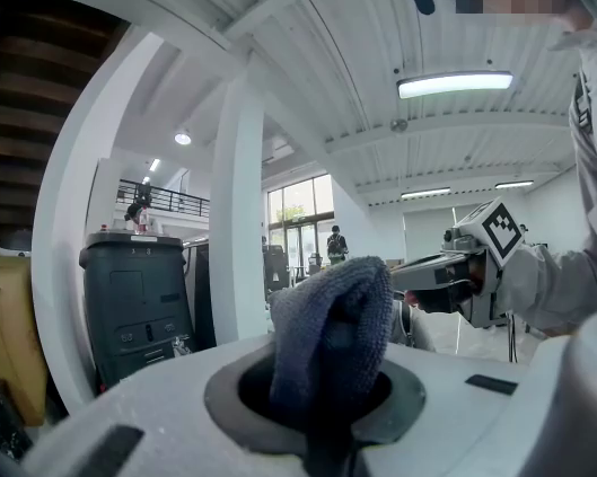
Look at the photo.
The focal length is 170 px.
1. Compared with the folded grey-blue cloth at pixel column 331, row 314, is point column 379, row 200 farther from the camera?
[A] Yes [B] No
A
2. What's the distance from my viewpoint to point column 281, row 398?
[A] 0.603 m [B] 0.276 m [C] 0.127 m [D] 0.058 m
D
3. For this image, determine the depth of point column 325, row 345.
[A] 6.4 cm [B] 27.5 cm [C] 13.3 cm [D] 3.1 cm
A
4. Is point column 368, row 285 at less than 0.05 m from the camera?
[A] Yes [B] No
B
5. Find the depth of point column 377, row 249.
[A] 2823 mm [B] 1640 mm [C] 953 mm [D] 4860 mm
D
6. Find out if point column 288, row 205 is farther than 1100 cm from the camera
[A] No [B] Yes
A
